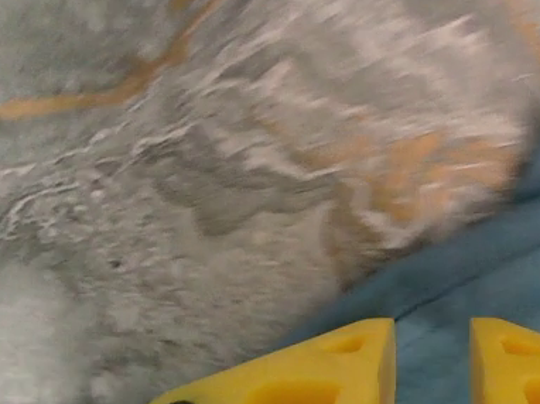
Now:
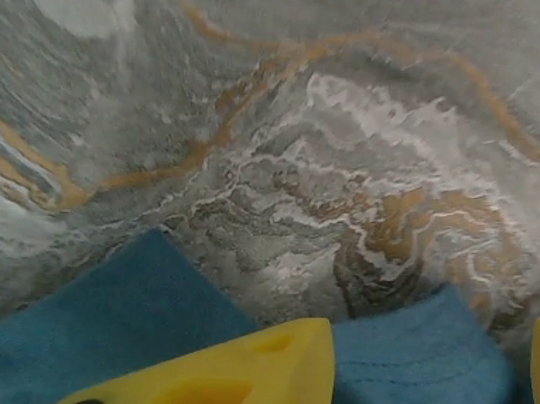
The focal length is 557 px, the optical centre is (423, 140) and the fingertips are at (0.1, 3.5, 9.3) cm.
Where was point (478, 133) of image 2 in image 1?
[506, 65]
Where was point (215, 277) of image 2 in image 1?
[166, 242]
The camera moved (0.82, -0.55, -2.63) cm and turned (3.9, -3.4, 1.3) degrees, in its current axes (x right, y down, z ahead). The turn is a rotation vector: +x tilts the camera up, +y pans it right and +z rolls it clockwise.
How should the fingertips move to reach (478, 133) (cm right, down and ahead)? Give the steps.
Same point in image 1: (506, 65)
Lens distortion: small
Corrected for the turn = (506, 65) rotated by (-3.9, 3.4, -1.3) degrees = (538, 100)
Shift in x = 538 - 478 = 60 px
Pixels from centre = 538 - 423 = 115 px
Depth = (focal length * move right - pixels from centre * move ahead) / shift = (557 * 0.82 - 115 * (-2.63)) / 60 = (456.74 - (-302.45)) / 60 = 759.19 / 60 = 12.7 cm
Right of the camera = (x - centre x) * depth / focal length = (478 - 423) * 12.7 / 557 = 1.3 cm
Down from the camera = (y - centre y) * depth / focal length = (133 - 140) * 12.7 / 557 = -0.2 cm
From the fingertips = (right, down, depth) - fingertips = (1.3, -0.2, 12.7) - (0.1, 3.5, 9.3) = (1.2, -3.7, 3.4) cm
Between the fingers? no
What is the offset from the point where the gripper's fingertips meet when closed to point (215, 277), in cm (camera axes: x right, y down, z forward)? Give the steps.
Same point in image 1: (166, 242)
Lens distortion: small
Corrected for the turn = (166, 242) rotated by (-3.9, 3.4, -1.3) degrees = (204, 284)
Shift in x = 204 - 215 = -11 px
Pixels from centre = 204 - 423 = -219 px
Depth = (focal length * move right - pixels from centre * move ahead) / shift = (557 * 0.82 - (-219) * (-2.63)) / (-11) = (456.74 - 575.97) / (-11) = -119.23 / (-11) = 10.8 cm
Right of the camera = (x - centre x) * depth / focal length = (215 - 423) * 10.8 / 557 = -4.0 cm
Down from the camera = (y - centre y) * depth / focal length = (277 - 140) * 10.8 / 557 = 2.7 cm
From the fingertips = (right, down, depth) - fingertips = (-4.0, 2.7, 10.8) - (0.1, 3.5, 9.3) = (-4.1, -0.8, 1.5) cm
Between the fingers? no
